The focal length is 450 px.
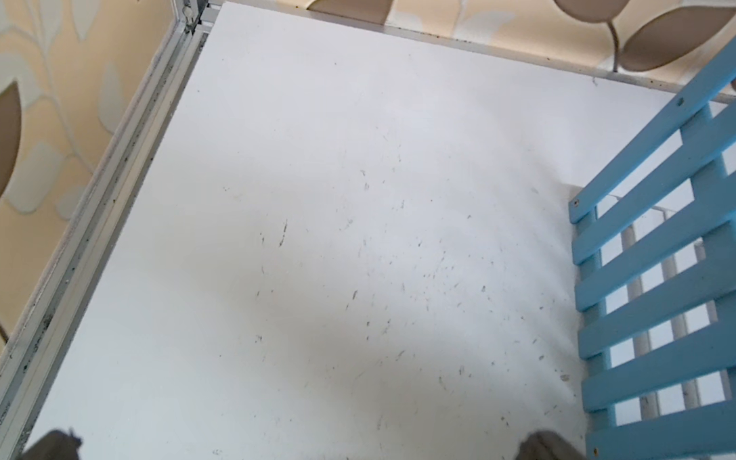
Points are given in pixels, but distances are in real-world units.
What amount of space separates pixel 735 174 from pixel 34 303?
0.49 metres

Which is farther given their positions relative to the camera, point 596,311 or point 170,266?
point 596,311

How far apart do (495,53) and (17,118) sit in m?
0.48

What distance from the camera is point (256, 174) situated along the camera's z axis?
402 millimetres

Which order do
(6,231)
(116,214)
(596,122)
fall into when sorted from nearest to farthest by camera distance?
(6,231) → (116,214) → (596,122)

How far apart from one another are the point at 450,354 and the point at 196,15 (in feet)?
1.46

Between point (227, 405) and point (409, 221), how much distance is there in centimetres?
20.4

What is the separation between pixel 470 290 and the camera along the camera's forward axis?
393 mm

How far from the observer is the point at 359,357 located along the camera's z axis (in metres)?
0.35

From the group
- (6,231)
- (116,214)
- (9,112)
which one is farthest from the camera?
(116,214)

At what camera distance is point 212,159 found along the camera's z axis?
0.40 m

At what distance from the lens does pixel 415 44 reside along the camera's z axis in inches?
20.10

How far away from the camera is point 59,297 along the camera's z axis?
0.35 meters

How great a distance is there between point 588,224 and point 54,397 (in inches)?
17.37

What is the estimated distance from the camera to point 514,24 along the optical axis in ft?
1.74

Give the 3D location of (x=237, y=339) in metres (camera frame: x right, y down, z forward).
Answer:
(-0.101, 0.077, 0.338)

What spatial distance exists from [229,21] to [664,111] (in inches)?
16.01

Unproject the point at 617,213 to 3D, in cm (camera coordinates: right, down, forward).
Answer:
(18.4, -1.3, 37.4)

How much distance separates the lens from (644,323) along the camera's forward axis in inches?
12.68

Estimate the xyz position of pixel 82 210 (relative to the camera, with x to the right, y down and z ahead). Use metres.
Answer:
(-0.270, -0.017, 0.393)

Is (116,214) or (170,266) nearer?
(170,266)

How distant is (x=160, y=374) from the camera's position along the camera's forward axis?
0.32m

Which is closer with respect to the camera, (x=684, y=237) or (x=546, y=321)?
(x=684, y=237)
